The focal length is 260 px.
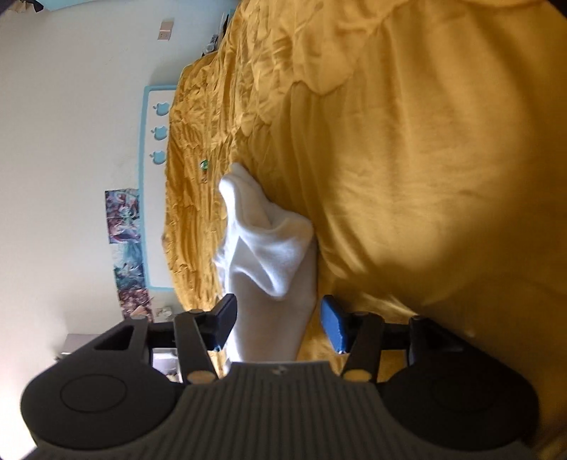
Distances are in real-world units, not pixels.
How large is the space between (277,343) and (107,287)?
2.29 metres

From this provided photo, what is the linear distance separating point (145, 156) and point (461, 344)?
1.95 meters

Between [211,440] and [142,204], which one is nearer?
[211,440]

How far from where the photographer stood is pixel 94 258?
5.803ft

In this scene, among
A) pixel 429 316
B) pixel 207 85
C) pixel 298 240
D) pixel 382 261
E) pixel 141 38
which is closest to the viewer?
pixel 429 316

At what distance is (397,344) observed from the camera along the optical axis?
3.09 inches

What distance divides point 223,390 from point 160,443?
0.02 metres

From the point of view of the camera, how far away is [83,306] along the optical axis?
184.4 centimetres

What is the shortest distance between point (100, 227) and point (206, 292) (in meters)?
1.23

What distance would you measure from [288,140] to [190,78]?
4.629ft

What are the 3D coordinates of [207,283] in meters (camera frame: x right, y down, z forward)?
(-0.317, 0.194, 1.116)

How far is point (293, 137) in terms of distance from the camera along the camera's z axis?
0.17m

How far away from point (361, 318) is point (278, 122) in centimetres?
15.6

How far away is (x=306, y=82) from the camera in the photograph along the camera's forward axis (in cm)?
13.7

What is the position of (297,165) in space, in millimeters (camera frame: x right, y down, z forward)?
(11, -47, 165)

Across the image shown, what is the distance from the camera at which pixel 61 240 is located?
1.60m

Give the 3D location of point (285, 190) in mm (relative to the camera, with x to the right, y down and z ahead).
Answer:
(3, -33, 181)

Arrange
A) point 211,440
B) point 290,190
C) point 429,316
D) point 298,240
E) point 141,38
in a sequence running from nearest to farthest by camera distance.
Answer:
point 211,440, point 429,316, point 298,240, point 290,190, point 141,38

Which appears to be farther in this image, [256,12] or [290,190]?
[256,12]

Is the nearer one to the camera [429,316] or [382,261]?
[429,316]

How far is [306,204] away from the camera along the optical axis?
155mm

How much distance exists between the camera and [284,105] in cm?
17.4

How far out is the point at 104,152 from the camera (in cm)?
153.9
